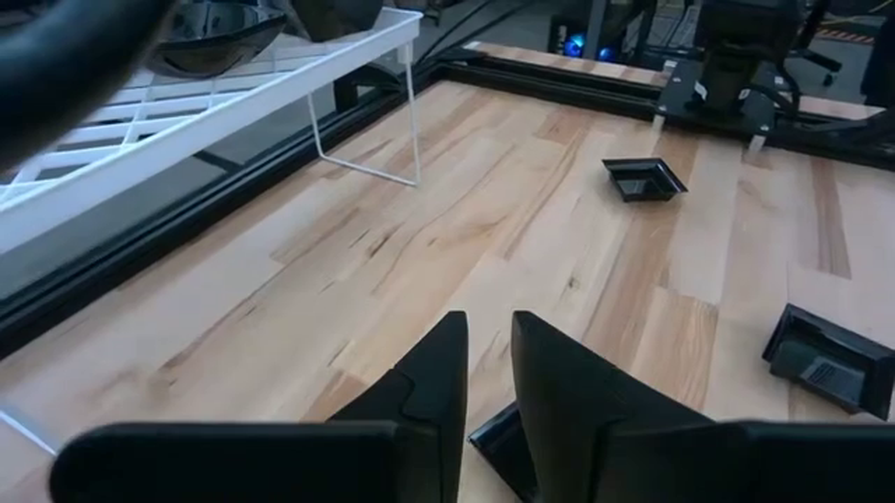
The gap from the gripper tips to the square mini plate at (645, 180) is around 38 cm.
